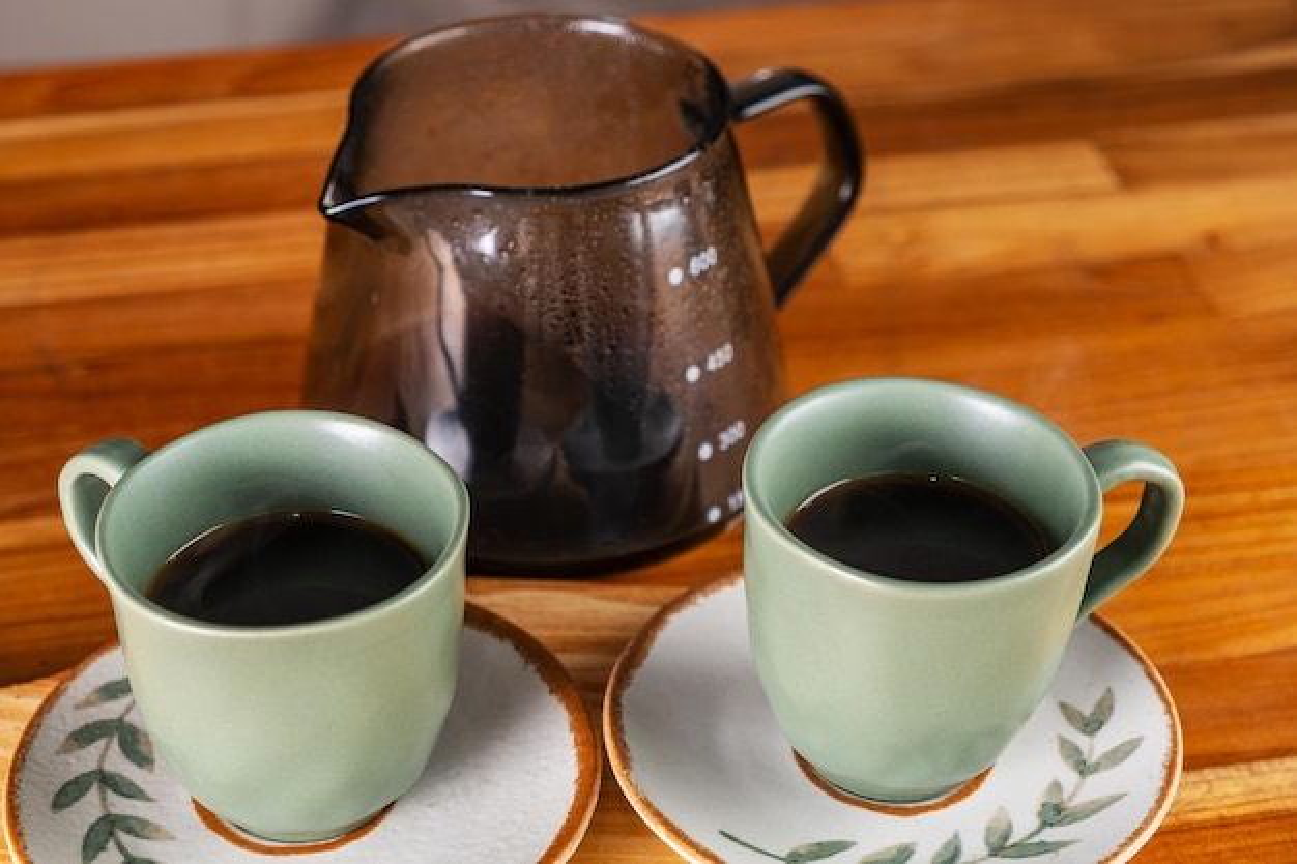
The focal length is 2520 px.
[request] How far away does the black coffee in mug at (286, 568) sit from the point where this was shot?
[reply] 59.4 centimeters
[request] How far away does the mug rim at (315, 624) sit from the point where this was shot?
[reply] 54.0 centimeters
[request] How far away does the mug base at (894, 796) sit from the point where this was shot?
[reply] 59.9 centimeters
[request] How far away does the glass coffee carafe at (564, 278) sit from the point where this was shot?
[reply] 65.8 centimeters
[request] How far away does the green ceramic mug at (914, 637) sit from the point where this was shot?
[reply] 55.6 centimeters
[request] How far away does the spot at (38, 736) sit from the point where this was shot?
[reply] 61.1 centimeters
